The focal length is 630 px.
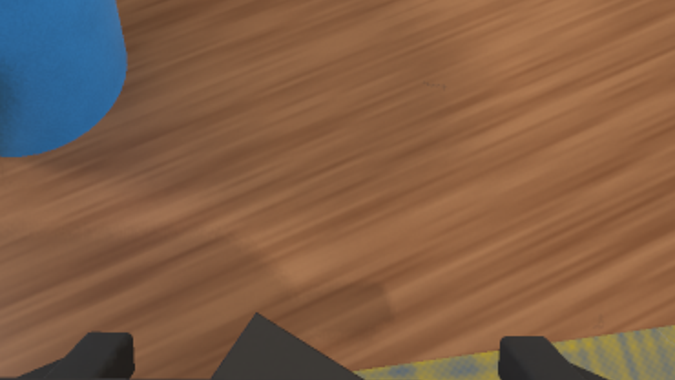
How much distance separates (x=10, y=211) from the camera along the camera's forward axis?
17.2 centimetres

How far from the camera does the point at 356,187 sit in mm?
177

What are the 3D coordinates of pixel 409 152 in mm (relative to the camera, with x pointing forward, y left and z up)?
(183, -21, 11)

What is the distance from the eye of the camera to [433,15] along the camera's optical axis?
20.6cm

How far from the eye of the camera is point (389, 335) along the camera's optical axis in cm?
15.8

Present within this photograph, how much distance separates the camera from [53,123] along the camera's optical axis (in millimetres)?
170

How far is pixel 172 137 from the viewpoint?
0.603ft

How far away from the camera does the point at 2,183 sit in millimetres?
176

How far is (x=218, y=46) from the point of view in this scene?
0.653ft

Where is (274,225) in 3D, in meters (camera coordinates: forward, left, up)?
(0.172, 0.017, -0.010)

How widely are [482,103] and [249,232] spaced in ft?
0.261

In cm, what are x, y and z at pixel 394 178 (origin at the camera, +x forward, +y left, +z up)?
(17.9, -1.6, 0.3)

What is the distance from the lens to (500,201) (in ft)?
0.578
